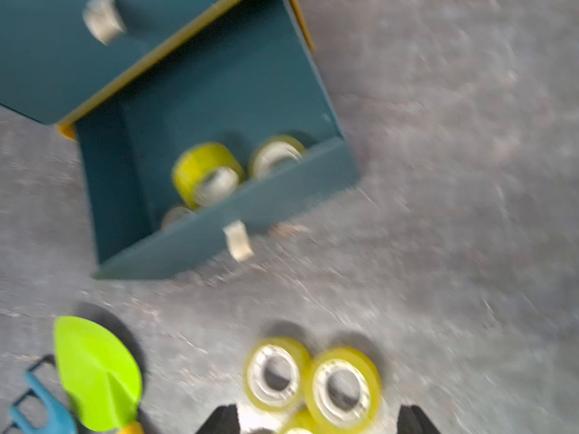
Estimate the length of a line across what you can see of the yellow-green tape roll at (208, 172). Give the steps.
True size ≈ 4.5 cm
Edge pixels: (178, 191), (233, 156)
Apparent size = √((233 - 178)² + (191 - 156)²) = 65 px
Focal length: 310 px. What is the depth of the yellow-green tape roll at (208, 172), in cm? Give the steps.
Distance from the camera = focal length · true size / apparent size = 310 · 4.5 / 65 = 21.5 cm
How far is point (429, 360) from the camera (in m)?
0.198
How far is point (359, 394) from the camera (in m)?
0.208
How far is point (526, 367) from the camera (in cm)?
18.3
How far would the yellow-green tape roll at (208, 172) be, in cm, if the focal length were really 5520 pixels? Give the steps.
Distance from the camera = focal length · true size / apparent size = 5520 · 4.5 / 65 = 382.2 cm
